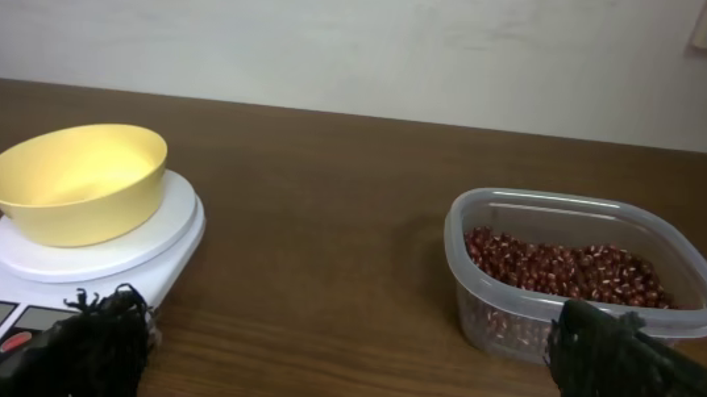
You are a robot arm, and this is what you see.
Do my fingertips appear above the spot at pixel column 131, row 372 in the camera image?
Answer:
yes
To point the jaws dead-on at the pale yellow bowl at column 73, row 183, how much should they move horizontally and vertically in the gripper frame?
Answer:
24.1 cm to the left; 9.6 cm down
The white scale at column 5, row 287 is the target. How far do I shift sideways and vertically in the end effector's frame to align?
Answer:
23.7 cm to the left; 12.6 cm down
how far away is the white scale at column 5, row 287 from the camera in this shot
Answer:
approximately 28.7 cm
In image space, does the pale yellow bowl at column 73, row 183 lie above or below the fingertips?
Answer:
above
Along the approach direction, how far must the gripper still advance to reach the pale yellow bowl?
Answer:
approximately 24.6 cm
